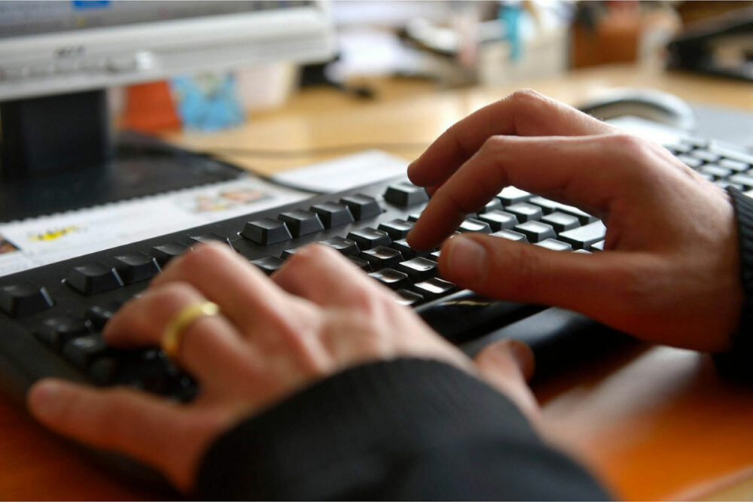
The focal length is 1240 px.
The estimate for the length of the gold wedding ring is 0.020 m.
Measured from the camera, the gold wedding ring is 0.378 m away.
